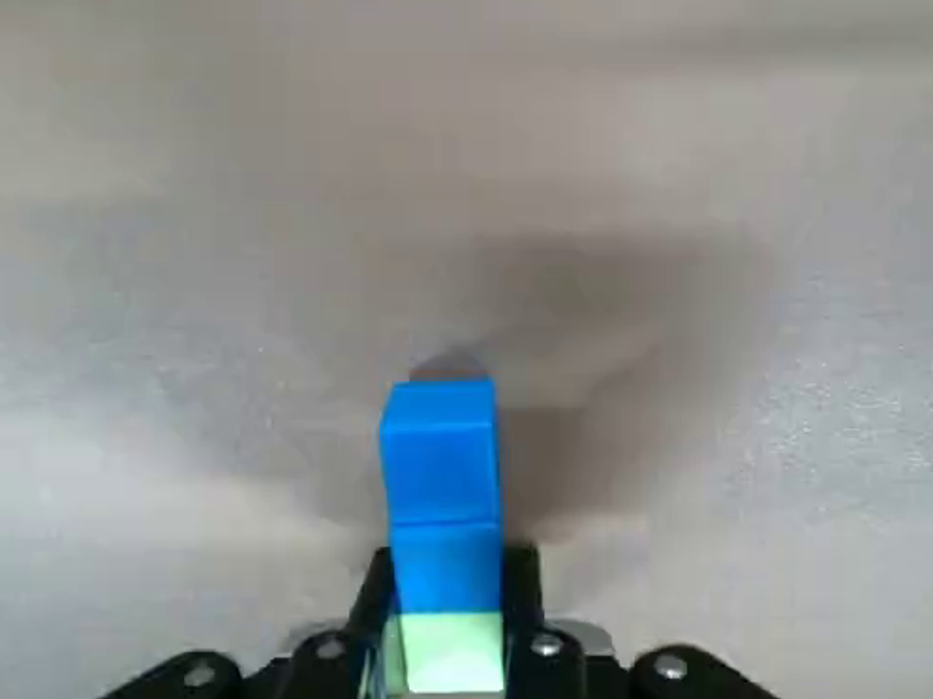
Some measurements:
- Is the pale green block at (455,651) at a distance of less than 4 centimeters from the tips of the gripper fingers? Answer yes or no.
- yes
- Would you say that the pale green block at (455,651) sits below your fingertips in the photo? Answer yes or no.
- Yes.
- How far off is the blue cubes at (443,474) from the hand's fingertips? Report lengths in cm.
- Roughly 4 centimeters.
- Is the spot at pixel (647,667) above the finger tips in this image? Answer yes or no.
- No.
